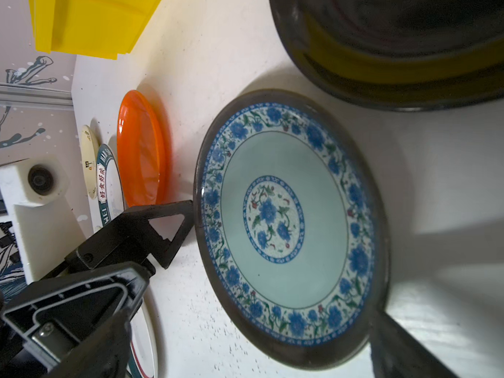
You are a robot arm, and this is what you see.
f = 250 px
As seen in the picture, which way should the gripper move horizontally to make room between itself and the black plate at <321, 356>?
left
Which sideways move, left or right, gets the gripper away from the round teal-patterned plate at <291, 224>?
left
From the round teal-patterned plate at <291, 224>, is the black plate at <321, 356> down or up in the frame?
down
